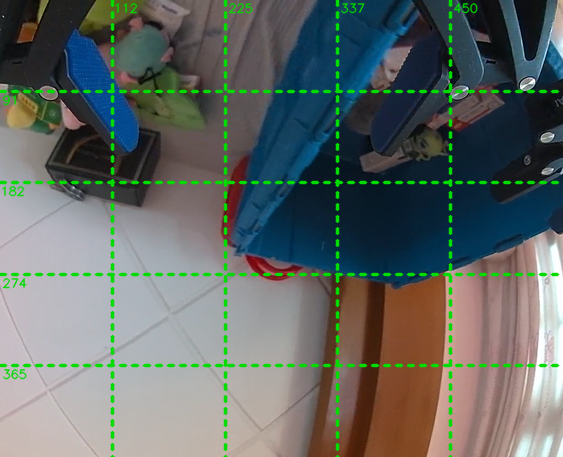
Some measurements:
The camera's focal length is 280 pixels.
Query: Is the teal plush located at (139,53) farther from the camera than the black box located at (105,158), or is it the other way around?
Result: It's the black box.
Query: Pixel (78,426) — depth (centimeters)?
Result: Its depth is about 44.7 cm.
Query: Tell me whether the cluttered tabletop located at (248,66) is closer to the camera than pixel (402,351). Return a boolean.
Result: true
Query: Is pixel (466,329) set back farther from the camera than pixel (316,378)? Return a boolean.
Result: true
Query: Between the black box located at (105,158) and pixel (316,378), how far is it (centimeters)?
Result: Straight line: 82.0 cm.
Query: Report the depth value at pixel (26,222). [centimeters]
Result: Approximately 55.8 cm.
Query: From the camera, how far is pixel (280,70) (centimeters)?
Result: 47.1 cm, roughly.
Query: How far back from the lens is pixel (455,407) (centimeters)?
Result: 92.3 cm.
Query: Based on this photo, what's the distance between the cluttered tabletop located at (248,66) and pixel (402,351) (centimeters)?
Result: Close to 79.1 cm.
